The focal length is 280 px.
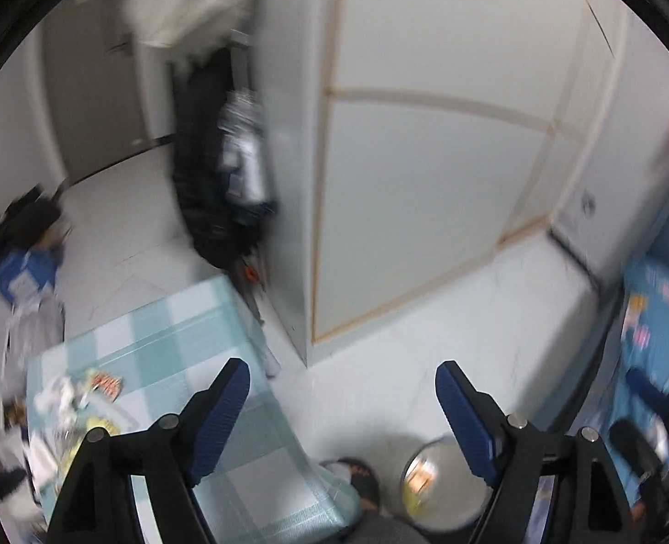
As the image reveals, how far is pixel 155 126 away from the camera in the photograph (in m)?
1.731

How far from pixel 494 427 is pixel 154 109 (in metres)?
2.535

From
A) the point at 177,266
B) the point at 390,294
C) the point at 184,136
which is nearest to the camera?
the point at 184,136

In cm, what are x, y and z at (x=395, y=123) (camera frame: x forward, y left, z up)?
(35.0, -8.3, 20.8)

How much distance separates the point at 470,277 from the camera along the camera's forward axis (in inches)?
41.26

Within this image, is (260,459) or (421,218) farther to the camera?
(421,218)

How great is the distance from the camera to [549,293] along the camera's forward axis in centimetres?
105.7

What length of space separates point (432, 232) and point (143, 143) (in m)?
2.340

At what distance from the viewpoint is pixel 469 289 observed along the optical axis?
1.006 metres

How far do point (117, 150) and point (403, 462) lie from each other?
2690 mm

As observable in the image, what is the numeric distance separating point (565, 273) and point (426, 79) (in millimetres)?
1442

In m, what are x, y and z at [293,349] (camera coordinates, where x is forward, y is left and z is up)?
(0.785, 0.118, -0.221)

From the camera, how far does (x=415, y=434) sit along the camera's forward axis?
64.6 centimetres

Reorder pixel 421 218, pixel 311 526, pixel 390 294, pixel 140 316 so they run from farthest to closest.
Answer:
pixel 390 294, pixel 421 218, pixel 140 316, pixel 311 526

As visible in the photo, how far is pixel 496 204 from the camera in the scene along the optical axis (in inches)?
28.59

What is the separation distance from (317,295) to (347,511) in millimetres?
403

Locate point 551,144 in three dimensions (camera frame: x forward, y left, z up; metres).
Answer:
(0.656, -0.704, 0.438)

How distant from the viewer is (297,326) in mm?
665

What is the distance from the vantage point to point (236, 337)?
32.8cm

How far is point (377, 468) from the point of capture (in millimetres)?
580

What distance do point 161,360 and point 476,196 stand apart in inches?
28.29

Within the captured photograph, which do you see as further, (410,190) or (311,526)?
(410,190)

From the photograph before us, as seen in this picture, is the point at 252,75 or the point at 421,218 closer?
the point at 252,75
